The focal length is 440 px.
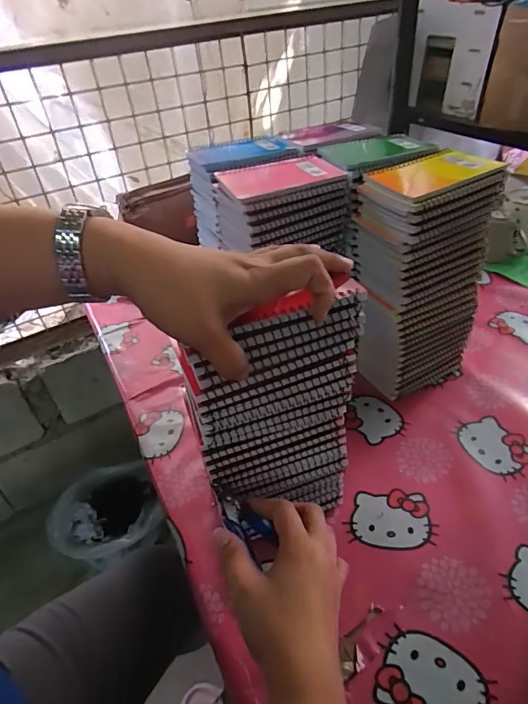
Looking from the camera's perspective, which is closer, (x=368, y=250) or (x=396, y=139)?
(x=368, y=250)

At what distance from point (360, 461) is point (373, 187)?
1.043 ft

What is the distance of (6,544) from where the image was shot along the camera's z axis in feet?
4.061

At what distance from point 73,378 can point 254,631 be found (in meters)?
0.933

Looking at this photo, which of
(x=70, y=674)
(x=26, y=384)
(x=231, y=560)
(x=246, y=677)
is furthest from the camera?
(x=26, y=384)

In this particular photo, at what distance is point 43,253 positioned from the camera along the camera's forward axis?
262 mm

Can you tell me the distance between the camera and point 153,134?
956mm

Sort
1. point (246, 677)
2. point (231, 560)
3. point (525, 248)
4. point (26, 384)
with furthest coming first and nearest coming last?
point (26, 384) → point (525, 248) → point (246, 677) → point (231, 560)

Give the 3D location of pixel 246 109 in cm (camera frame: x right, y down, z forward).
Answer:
(-4.0, -56.0, 101.1)

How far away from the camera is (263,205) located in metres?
0.469

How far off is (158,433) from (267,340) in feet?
1.120

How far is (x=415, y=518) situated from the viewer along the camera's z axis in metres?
0.473

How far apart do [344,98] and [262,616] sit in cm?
118.9

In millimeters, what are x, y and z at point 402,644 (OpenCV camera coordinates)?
(122, 258, 386)

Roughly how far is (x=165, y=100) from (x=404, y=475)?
0.869m

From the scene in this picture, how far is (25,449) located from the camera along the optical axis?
111.2cm

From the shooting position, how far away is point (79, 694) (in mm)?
442

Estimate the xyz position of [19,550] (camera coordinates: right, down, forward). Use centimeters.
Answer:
(-69.1, 56.2, 124.0)

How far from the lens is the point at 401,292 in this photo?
50.6cm

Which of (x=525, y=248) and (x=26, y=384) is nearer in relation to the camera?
(x=525, y=248)

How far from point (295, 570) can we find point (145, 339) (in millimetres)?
526

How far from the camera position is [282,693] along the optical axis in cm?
25.8

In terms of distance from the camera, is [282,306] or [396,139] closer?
[282,306]
